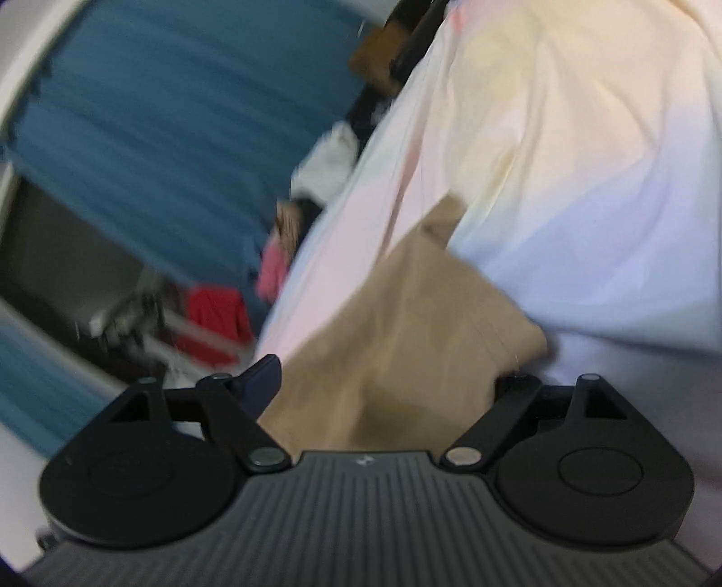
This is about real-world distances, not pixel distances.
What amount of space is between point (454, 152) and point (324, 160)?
0.811 metres

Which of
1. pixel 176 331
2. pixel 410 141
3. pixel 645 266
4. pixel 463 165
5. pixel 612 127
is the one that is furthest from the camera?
pixel 176 331

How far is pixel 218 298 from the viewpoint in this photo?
1085mm

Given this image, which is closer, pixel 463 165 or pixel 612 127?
pixel 612 127

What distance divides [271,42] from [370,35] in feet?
1.572

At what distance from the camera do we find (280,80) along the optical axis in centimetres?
130.2

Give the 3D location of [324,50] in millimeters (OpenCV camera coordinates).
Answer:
(-206, -1112, 1331)

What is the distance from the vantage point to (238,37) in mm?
1195

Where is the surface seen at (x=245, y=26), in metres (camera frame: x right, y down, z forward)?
(-0.582, -1.224, 1.189)

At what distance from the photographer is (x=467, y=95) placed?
0.239m

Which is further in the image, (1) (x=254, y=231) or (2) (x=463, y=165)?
(1) (x=254, y=231)

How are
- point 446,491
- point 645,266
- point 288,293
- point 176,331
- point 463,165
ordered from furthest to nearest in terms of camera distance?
point 176,331
point 288,293
point 463,165
point 645,266
point 446,491

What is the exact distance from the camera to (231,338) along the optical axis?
44.40 inches

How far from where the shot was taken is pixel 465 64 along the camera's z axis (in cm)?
26.4

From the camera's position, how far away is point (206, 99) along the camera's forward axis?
1223 mm

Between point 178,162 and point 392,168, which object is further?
point 178,162

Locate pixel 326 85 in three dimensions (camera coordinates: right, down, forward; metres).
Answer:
(-0.188, -0.912, 1.364)

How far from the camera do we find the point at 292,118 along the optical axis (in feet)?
4.441

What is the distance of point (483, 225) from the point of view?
0.140 metres

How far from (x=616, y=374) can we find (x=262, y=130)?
152.8 cm

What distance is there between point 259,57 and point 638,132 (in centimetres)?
163.6

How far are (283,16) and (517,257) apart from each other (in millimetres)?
1765

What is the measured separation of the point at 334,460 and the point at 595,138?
0.152 meters
